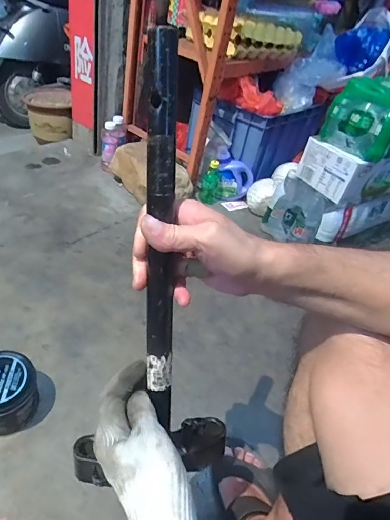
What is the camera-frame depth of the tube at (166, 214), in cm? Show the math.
Opposite edges: (164, 25), (161, 425)
Actual size parallel to the image plane: about 34.4 cm
Size in the image = sqrt((164 - 161)^2 + (425 - 25)^2) = 400 px
Focal length: about 370 px
Distance = focal length * actual size / size in the image = 370 * 34.4 / 400 = 31.8 cm
